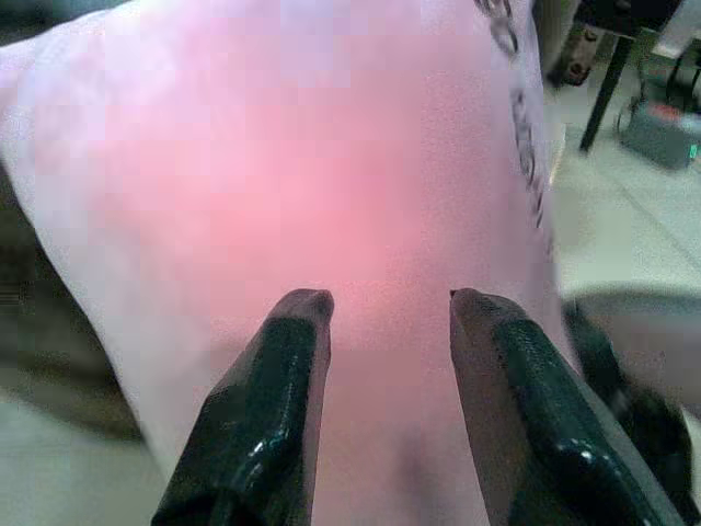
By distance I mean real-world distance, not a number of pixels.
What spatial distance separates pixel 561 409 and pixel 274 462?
3.9 cm

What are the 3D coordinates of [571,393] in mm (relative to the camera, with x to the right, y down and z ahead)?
(30, 18, 62)

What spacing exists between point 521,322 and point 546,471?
1.01 inches

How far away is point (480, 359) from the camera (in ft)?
0.26

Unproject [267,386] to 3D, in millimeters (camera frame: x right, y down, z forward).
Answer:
(-13, 18, 64)

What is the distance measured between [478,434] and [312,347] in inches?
1.38

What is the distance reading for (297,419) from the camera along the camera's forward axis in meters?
0.06

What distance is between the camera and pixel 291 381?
0.212 ft

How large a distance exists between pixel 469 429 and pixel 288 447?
44 millimetres

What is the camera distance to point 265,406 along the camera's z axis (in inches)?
2.41

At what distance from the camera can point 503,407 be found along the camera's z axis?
68 millimetres

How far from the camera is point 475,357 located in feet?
0.27

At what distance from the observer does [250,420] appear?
0.06 metres

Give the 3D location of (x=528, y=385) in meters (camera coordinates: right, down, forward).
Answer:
(0.025, 0.018, 0.064)

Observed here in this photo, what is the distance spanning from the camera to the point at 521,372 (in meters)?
0.07

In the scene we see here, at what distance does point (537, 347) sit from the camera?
0.229ft
